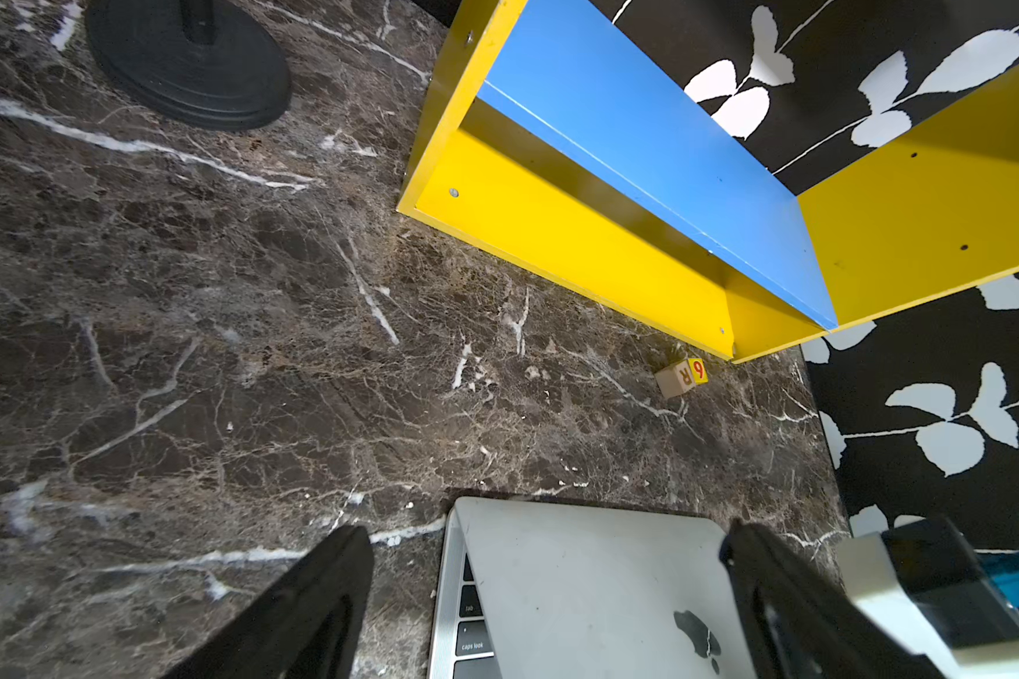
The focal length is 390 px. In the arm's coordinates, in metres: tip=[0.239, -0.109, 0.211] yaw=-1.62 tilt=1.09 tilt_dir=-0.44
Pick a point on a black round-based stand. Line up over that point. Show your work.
Black round-based stand: pixel (176, 45)
Going straight down, the gripper lands at: (353, 544)
Error right in the image ≈ -0.178 m
Error up in the image ≈ 0.273 m
Image right, in the arm's axes = (cos(yaw), sin(yaw)) = (cos(-1.62), sin(-1.62)) = (-0.049, -0.999)
Image up, in the arm's axes = (-sin(yaw), cos(yaw)) = (0.999, -0.049)
Move = error right * image right + error up * image up = -0.178 * (-0.049, -0.999) + 0.273 * (0.999, -0.049) = (0.281, 0.164) m
New position = tip + move = (0.239, -0.109) + (0.281, 0.164) = (0.520, 0.055) m
Length of the move = sqrt(0.281^2 + 0.164^2) = 0.325 m
Already lined up (within 0.02 m)? 0.325 >= 0.02, so no
